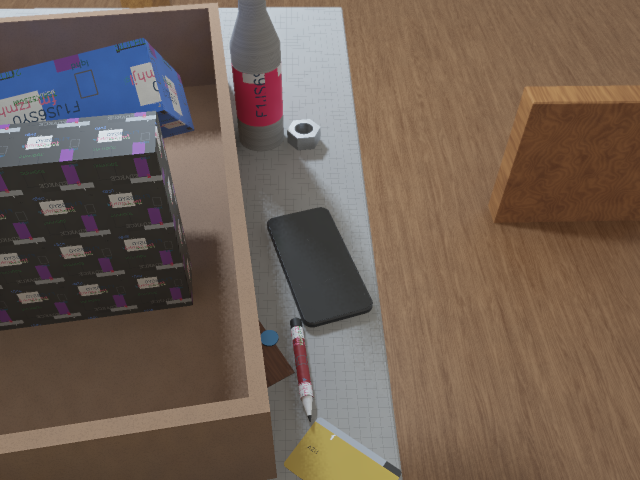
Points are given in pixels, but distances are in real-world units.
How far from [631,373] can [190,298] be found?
132.0 cm

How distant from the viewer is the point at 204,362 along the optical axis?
56.7cm

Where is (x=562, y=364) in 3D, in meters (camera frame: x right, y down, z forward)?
(0.619, 0.318, 1.523)

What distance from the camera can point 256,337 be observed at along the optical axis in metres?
0.449

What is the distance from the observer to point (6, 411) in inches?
20.90

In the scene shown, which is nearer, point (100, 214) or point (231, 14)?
point (100, 214)

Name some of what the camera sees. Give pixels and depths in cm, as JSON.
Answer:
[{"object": "marker", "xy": [302, 365], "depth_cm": 55.6}, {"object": "phone", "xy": [318, 267], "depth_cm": 64.1}]

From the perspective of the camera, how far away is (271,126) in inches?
29.89

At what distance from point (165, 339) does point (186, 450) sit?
0.172 metres

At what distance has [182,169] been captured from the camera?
29.62 inches

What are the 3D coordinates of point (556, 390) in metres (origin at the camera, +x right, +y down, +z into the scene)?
(0.584, 0.372, 1.474)

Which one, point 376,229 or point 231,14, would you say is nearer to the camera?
point 231,14

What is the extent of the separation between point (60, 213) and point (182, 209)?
21.9 cm

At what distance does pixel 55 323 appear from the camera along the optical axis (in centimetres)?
59.4

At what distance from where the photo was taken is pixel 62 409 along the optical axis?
533 mm

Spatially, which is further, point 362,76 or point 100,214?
point 362,76

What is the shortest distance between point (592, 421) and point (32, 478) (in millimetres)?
1339

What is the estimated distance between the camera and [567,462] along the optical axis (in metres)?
1.353
